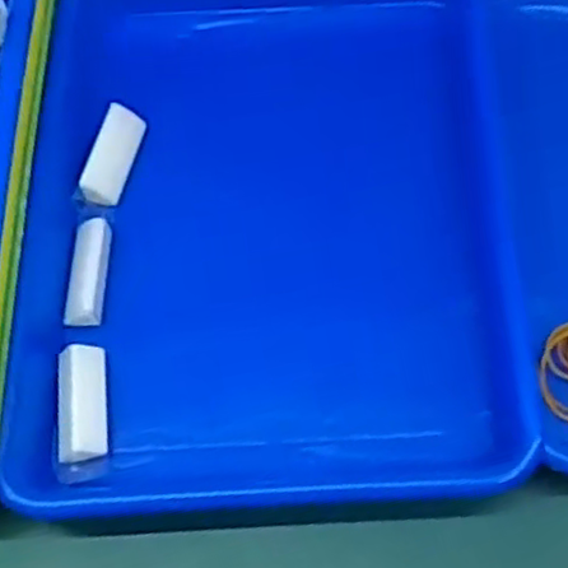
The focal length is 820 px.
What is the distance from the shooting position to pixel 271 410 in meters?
0.419

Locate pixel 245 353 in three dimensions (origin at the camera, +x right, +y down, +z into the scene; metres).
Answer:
(-0.019, 0.037, 0.434)

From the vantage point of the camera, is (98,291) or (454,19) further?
(454,19)

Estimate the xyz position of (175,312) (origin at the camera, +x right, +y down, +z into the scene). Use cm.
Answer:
(-5.5, 1.6, 44.2)

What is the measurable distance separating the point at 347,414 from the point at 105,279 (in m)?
0.143

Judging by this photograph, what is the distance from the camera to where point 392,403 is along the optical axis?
1.346 ft

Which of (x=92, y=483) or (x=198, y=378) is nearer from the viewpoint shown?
(x=92, y=483)

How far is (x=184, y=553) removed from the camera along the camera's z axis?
39.7cm

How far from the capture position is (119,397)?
41.6 cm

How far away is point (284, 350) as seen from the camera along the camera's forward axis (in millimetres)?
434

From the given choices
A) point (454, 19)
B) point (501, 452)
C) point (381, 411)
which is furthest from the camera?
point (454, 19)

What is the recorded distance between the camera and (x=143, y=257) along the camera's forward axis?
0.455m

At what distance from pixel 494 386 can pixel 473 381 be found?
1.2 centimetres

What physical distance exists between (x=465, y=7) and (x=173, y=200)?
20.8 cm

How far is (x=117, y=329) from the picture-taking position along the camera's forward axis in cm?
43.5

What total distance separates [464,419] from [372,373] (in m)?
0.056

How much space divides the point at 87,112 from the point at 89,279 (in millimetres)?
101

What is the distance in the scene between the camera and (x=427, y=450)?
38.8cm

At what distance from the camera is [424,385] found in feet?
1.345

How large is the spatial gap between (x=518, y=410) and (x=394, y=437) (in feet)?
0.210

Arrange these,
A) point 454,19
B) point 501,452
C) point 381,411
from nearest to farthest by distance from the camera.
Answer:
point 501,452 < point 381,411 < point 454,19

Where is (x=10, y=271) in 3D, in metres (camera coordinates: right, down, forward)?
(-0.127, -0.004, 0.416)

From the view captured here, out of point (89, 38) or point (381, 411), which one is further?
point (89, 38)
